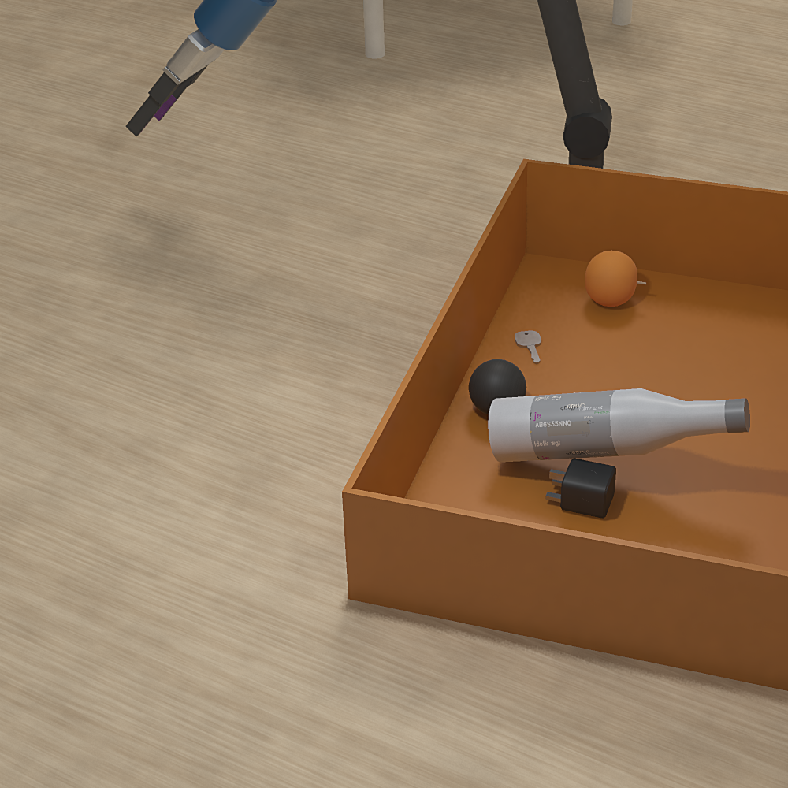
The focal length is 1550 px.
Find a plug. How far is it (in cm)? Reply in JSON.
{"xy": [585, 487], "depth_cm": 139.2}
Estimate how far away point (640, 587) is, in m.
1.22
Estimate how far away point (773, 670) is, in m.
1.23
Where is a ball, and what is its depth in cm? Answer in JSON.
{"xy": [496, 383], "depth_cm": 150.0}
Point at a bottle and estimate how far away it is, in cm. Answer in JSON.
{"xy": [604, 423], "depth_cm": 138.9}
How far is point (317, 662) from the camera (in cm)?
127.8
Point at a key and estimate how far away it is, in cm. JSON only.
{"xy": [529, 343], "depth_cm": 163.2}
